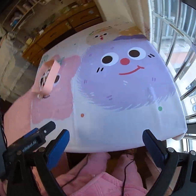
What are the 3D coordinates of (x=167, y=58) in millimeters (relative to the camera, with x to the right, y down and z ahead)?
(395, -243, 391)

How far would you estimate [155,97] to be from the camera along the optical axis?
21.7cm

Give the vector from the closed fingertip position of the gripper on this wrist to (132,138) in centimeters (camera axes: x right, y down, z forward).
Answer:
(7.6, 6.2, 8.5)

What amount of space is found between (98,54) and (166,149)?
1.210ft

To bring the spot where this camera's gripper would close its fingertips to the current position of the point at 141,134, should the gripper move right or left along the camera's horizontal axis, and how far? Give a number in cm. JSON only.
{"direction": "right", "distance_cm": 9.8}

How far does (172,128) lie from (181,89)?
369 mm

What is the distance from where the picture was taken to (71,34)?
88.1 cm

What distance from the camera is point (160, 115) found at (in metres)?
0.198

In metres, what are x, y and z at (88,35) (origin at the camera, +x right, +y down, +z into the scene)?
(-0.059, -0.348, 0.427)

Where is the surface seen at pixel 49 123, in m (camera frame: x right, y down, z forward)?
(-0.100, 0.050, 0.165)

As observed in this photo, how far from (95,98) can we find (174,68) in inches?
21.27

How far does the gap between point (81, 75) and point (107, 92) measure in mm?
133

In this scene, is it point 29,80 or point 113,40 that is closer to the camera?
point 113,40

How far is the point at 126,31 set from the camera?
33.8 cm

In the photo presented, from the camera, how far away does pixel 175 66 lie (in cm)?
40.1

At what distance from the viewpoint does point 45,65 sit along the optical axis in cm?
44.7

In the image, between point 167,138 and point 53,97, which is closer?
point 167,138

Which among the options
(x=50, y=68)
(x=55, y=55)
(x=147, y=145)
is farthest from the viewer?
(x=55, y=55)

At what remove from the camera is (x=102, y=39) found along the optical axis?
0.372 m

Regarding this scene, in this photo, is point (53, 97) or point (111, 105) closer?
point (111, 105)

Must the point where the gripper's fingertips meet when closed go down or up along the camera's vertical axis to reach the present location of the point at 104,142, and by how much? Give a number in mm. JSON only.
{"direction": "down", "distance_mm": 80}

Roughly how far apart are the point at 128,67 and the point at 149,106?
0.459 feet

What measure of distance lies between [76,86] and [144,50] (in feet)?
0.931

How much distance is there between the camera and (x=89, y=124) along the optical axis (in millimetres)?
269

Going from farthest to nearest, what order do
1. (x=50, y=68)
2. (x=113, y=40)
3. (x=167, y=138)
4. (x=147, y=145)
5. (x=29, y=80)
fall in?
(x=29, y=80) → (x=50, y=68) → (x=113, y=40) → (x=167, y=138) → (x=147, y=145)

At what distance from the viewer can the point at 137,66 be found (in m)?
0.265

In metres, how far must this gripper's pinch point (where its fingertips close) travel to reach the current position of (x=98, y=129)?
0.136
